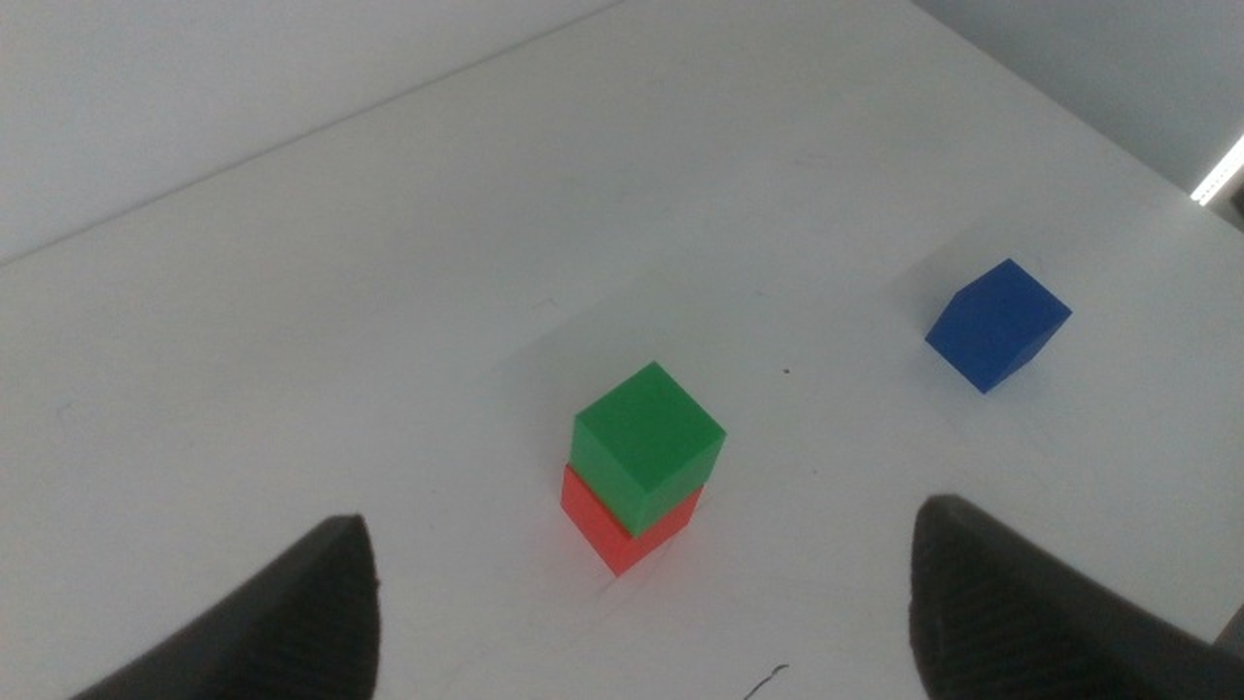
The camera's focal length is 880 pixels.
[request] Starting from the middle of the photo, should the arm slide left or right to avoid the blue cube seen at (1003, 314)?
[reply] Left
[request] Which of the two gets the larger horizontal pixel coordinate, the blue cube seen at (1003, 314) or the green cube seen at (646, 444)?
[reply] The blue cube
